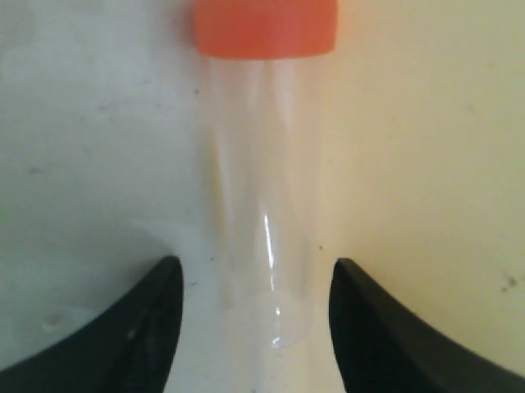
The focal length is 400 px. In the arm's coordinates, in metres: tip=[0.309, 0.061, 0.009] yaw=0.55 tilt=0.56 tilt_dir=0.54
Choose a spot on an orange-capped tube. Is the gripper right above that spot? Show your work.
Orange-capped tube: at (263, 205)
Where the gripper would land: (242, 269)
Gap right in the image ≈ 0.006 m
Gap up in the image ≈ 0.022 m
Image right, in the arm's axes = (cos(yaw), sin(yaw)) = (cos(0.55), sin(0.55)) = (0.853, 0.523)
Image up, in the arm's axes = (-sin(yaw), cos(yaw)) = (-0.523, 0.853)
Move = gap right × image right + gap up × image up = 0.006 × (0.853, 0.523) + 0.022 × (-0.523, 0.853) = (-0.006, 0.022) m
New position = tip + move = (0.309, 0.061) + (-0.006, 0.022) = (0.303, 0.083) m
Length of the move = √((-0.006)² + 0.022²) = 0.023 m
Lined up (within 0.02 m)? 0.023 ≥ 0.02, so no
